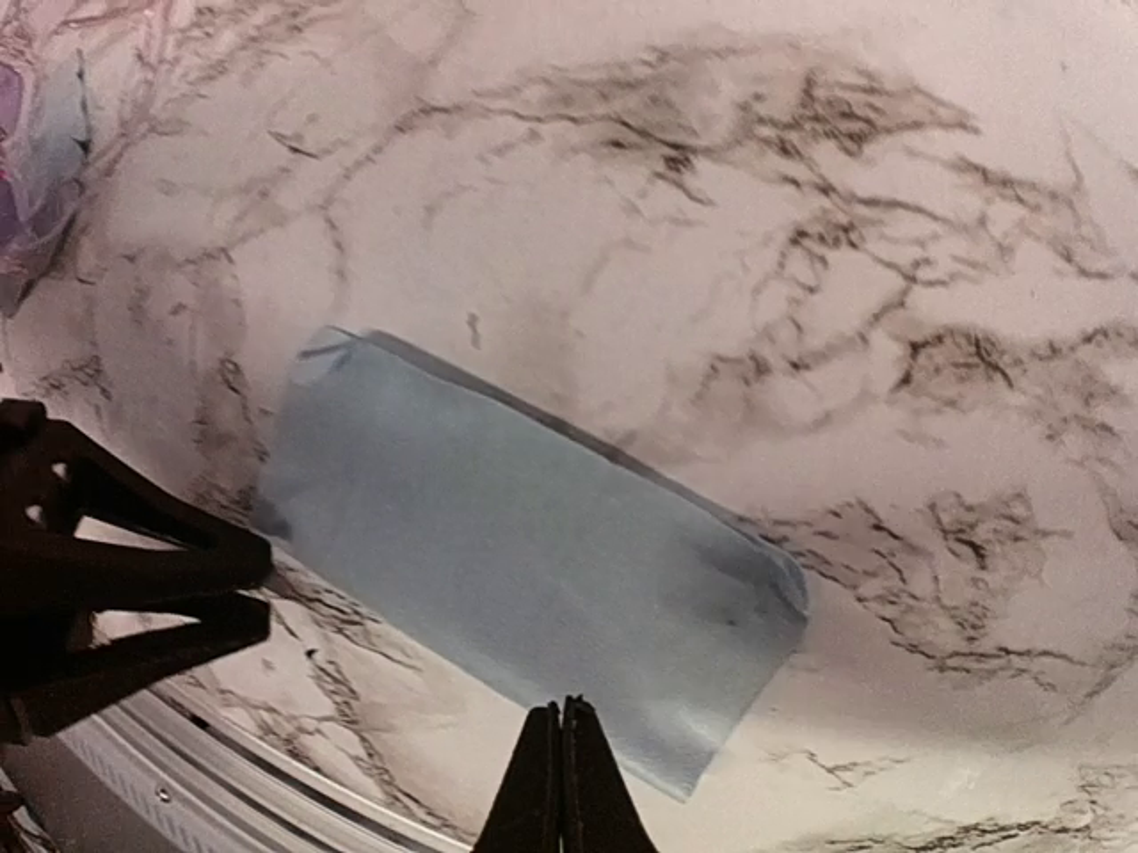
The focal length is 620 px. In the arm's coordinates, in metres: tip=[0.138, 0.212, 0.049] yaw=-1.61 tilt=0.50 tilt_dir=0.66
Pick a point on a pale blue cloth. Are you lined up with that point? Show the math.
Pale blue cloth: pixel (552, 567)
Going straight down, the gripper lands at: (620, 635)
Gap right in the picture ≈ -0.017 m
Gap up in the picture ≈ 0.015 m
Picture right, in the arm's axes = (cos(yaw), sin(yaw)) = (cos(-1.61), sin(-1.61)) = (-0.039, -0.999)
Picture up, in the arm's axes = (-sin(yaw), cos(yaw)) = (0.999, -0.039)
Move = gap right × picture right + gap up × picture up = -0.017 × (-0.039, -0.999) + 0.015 × (0.999, -0.039) = (0.016, 0.016) m
Goal = tip + move = (0.138, 0.212) + (0.016, 0.016) = (0.154, 0.228) m
Length of the move = √(0.016² + 0.016²) = 0.023 m
Lined up (within 0.02 m)? 0.023 ≥ 0.02, so no
